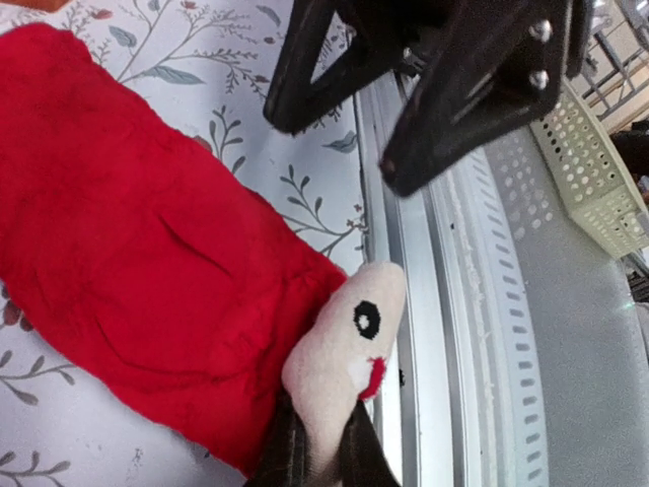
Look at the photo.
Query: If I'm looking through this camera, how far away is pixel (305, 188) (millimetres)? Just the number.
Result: 147
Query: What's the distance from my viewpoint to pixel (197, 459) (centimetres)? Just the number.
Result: 8.1
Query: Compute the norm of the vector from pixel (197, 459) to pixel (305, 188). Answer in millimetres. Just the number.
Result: 111
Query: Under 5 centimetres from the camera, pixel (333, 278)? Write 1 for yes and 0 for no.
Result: 0
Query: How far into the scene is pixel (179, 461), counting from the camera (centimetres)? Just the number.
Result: 7.8
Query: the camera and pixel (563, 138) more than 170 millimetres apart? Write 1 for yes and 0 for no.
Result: 1
